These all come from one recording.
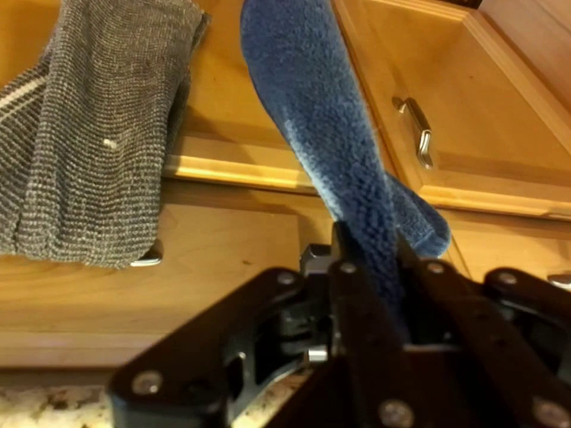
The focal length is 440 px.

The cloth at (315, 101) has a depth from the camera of 16 centimeters.
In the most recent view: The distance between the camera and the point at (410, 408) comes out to 7 centimeters.
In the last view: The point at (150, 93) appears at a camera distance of 31 centimeters.
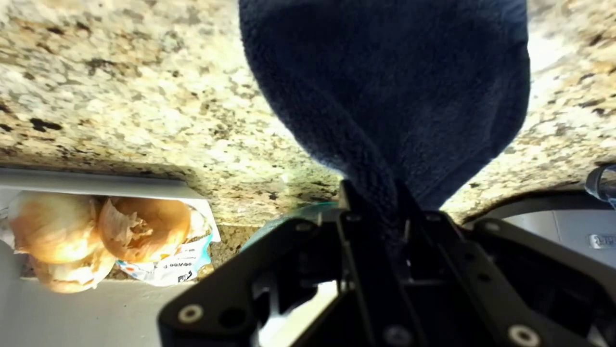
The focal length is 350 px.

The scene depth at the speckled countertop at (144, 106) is 26 centimeters.
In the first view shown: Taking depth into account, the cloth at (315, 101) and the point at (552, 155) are 51 centimeters apart.
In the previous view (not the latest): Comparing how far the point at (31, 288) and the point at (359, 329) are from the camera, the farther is the point at (31, 288).
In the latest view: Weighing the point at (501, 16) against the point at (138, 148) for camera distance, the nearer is the point at (501, 16).
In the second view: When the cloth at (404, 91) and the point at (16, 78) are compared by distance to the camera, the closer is the cloth at (404, 91).
